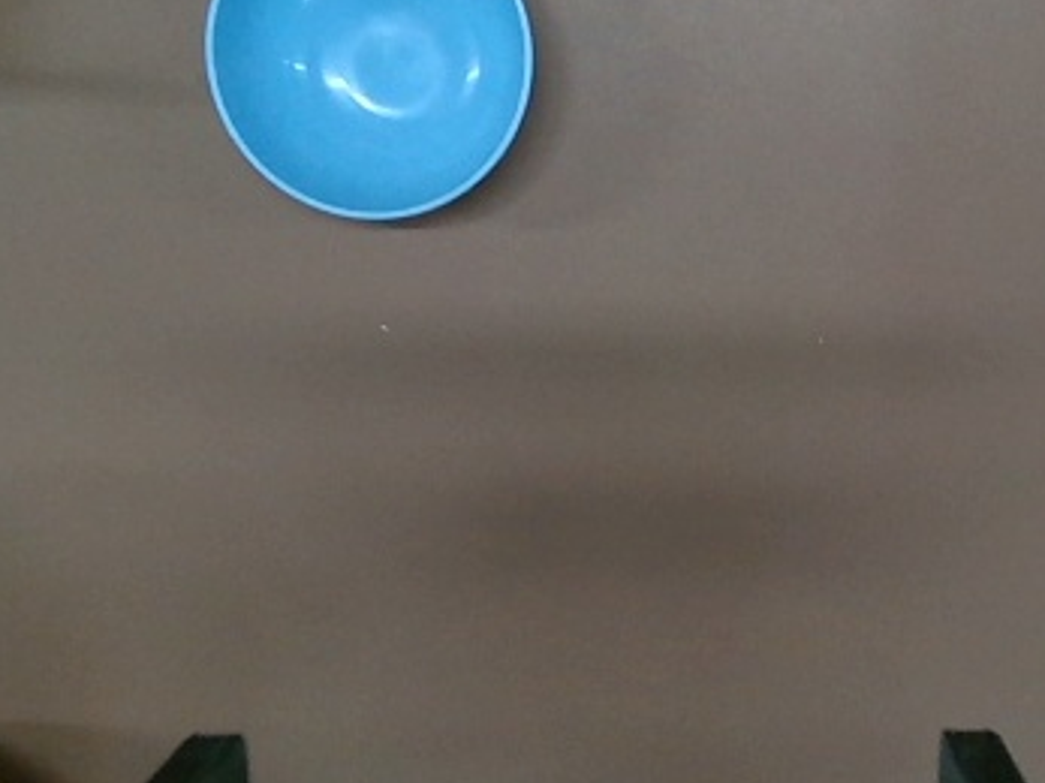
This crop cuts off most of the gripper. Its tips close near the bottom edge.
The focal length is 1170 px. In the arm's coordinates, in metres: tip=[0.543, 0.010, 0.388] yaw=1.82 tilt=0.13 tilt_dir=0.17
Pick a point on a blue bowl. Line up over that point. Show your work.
Blue bowl: at (371, 52)
Going straight down, the gripper lands at: (658, 267)
Offset right in the image ≈ -0.126 m
Offset up in the image ≈ 0.101 m
Image right, in the arm's axes = (cos(yaw), sin(yaw)) = (cos(1.82), sin(1.82)) = (-0.247, 0.969)
Image up, in the arm's axes = (-sin(yaw), cos(yaw)) = (-0.969, -0.247)
Move = offset right × image right + offset up × image up = -0.126 × (-0.247, 0.969) + 0.101 × (-0.969, -0.247) = (-0.067, -0.147) m
Target = tip + move = (0.543, 0.010) + (-0.067, -0.147) = (0.476, -0.137) m
Length of the move = √((-0.067)² + (-0.147)²) = 0.162 m
Lined up already (within 0.02 m)? 0.162 ≥ 0.02, so no
